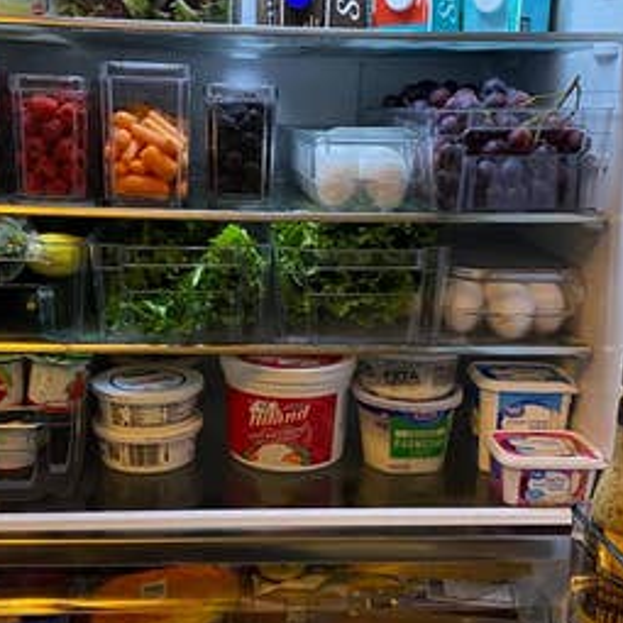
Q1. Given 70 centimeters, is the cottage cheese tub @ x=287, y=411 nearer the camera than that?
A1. No

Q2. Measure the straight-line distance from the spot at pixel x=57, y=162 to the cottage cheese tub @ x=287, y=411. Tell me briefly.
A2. Roughly 35 centimeters.

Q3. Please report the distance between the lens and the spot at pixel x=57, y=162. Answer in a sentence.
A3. I'd say 112 centimeters.

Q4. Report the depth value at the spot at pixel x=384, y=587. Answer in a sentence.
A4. It's roughly 118 centimeters from the lens.

